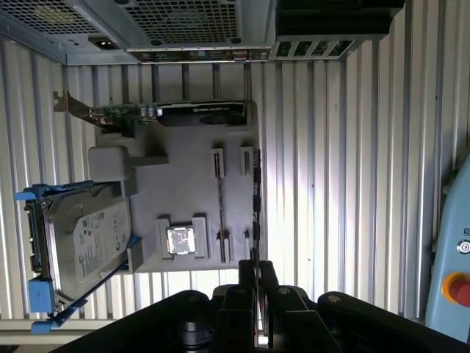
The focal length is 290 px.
**If this photo were printed on thin paper and viewed through the back against a light, would the small square chip at column 181, row 240 appear to the left or right of the blue-framed hard drive?**
Left

**Which direction of camera yaw, left or right, would bring the blue-framed hard drive closer to the middle of the image?**
Left

